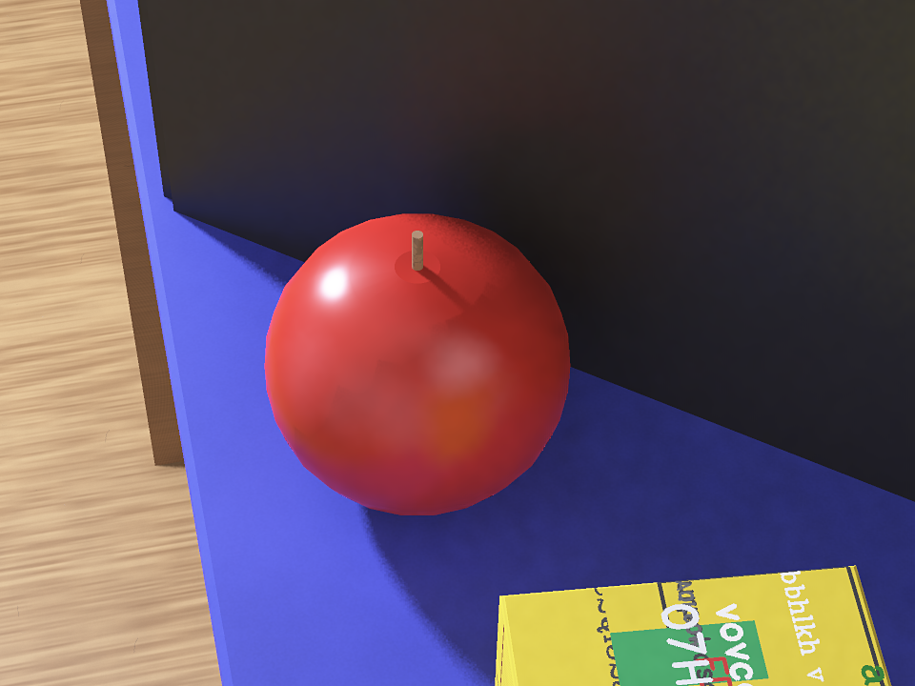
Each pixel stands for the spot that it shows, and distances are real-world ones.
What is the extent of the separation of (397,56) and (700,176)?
0.077 meters

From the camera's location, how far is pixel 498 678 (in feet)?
1.251

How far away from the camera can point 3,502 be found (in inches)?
54.54

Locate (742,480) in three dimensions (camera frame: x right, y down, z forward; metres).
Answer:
(0.070, 0.034, 0.489)

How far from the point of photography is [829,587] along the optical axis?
1.211 ft

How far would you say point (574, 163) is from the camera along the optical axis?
1.513 ft

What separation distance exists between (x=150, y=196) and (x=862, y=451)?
206 mm

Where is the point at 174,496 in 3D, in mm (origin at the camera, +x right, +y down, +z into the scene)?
(-197, 107, 1391)

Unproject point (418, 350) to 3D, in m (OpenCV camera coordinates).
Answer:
(-0.008, 0.002, 0.435)

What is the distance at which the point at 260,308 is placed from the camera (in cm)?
52.5

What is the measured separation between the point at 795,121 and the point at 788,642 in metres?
0.118

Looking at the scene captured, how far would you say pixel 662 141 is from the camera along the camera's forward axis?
0.443 meters

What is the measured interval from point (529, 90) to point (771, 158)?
0.058m

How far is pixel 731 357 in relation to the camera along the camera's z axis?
48.1cm

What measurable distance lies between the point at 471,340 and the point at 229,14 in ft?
0.354

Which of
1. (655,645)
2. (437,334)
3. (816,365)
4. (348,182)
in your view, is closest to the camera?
(655,645)

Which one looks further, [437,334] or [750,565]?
[750,565]

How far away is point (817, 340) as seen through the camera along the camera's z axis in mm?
463

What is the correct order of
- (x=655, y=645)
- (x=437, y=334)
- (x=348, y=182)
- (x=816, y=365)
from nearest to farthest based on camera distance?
1. (x=655, y=645)
2. (x=437, y=334)
3. (x=816, y=365)
4. (x=348, y=182)

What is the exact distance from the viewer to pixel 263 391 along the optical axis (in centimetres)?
50.6

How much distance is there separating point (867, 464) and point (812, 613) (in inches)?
4.94
